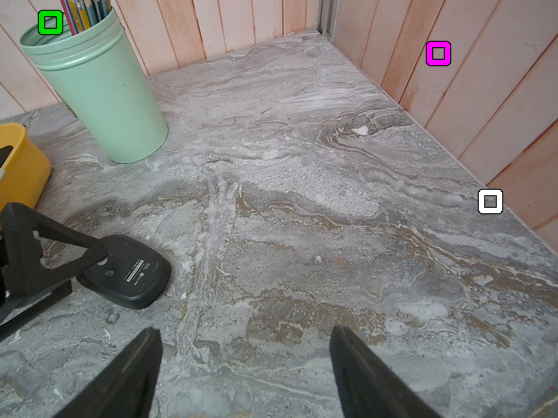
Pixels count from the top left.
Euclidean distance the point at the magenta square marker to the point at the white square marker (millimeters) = 218
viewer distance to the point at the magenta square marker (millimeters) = 370
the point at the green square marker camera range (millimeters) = 254
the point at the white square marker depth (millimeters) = 288
